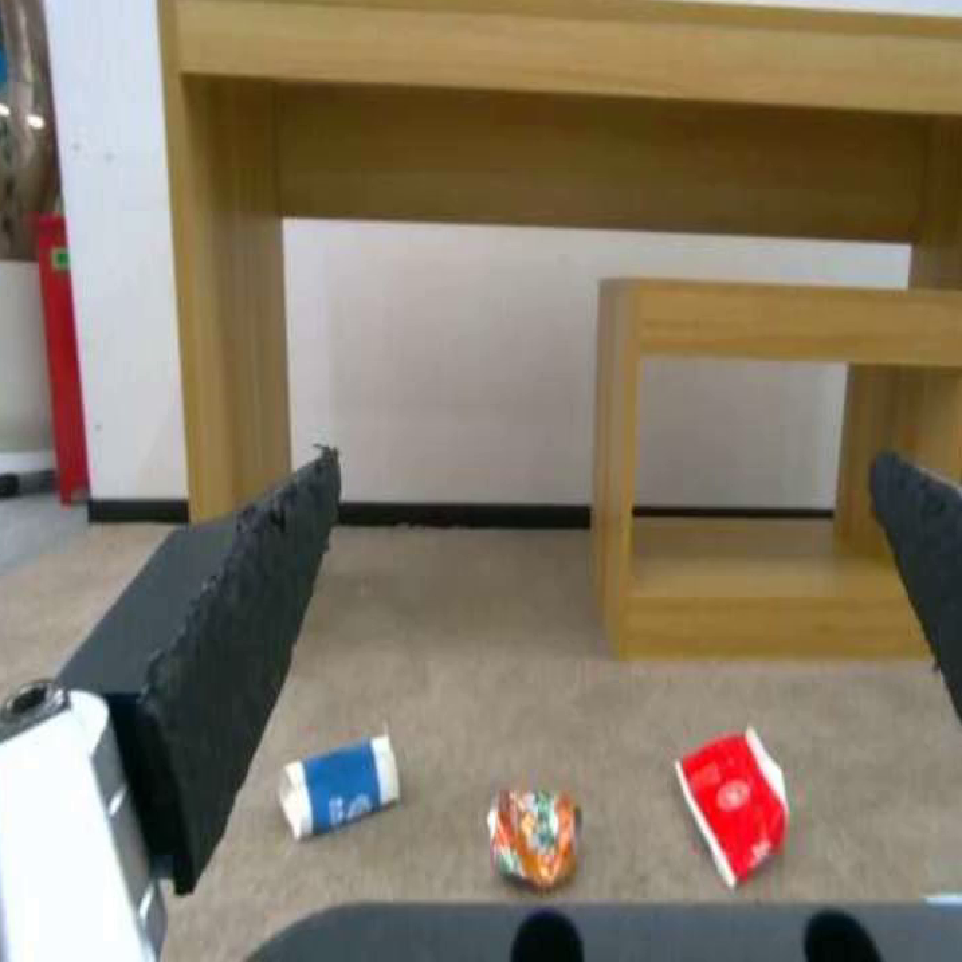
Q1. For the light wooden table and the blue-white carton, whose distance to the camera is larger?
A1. The light wooden table, I'd say.

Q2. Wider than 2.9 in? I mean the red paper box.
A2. Yes.

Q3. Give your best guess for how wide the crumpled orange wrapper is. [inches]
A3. About 3.4 in.

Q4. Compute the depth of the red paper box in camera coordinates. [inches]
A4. Estimated at 27.3 in.

